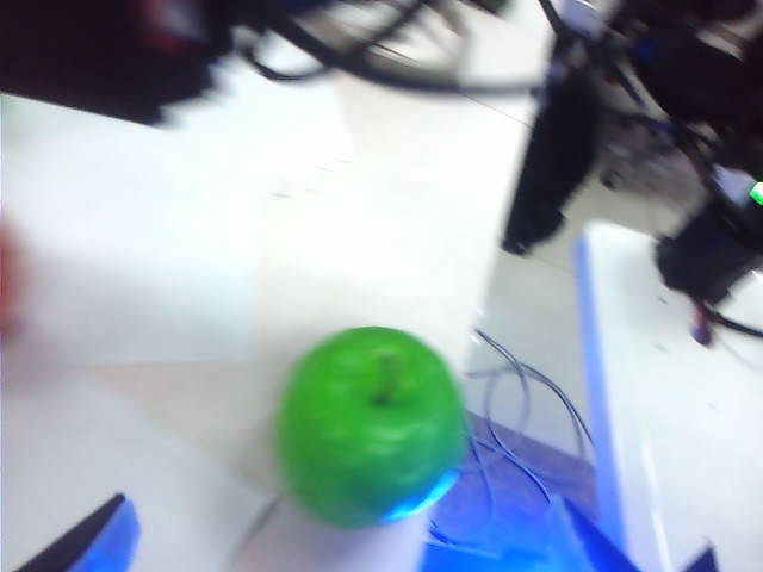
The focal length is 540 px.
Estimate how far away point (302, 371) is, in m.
0.224
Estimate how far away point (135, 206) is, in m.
0.313
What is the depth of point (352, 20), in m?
0.533
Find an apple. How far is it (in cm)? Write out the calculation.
Position in the image: (372, 440)
Opposite edges: (344, 330), (391, 520)
Span in pixels = sqrt((391 - 344)^2 + (520 - 330)^2) = 196 px
True span ≈ 7.8 cm
Distance from the camera = focal length * true span / span in pixels = 540 * 7.8 / 196 = 21.5 cm
